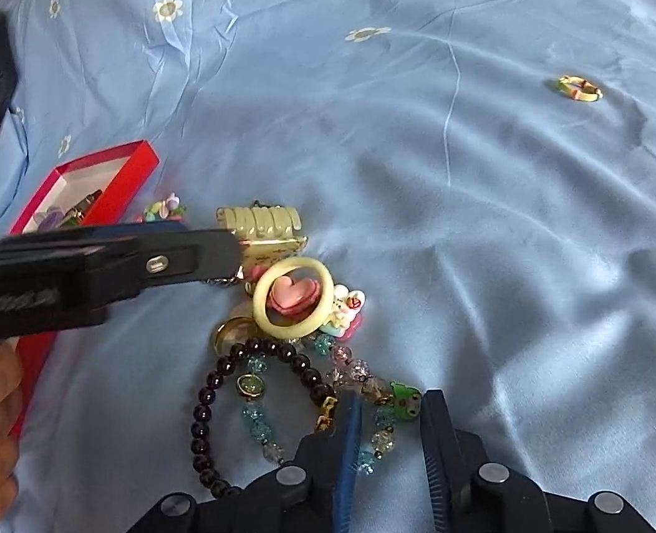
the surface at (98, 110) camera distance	536 millimetres
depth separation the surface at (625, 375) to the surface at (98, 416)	67 millimetres
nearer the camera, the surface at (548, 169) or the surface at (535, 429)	the surface at (535, 429)
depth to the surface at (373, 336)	139 millimetres
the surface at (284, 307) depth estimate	156 millimetres
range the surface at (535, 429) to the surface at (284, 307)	105 millimetres
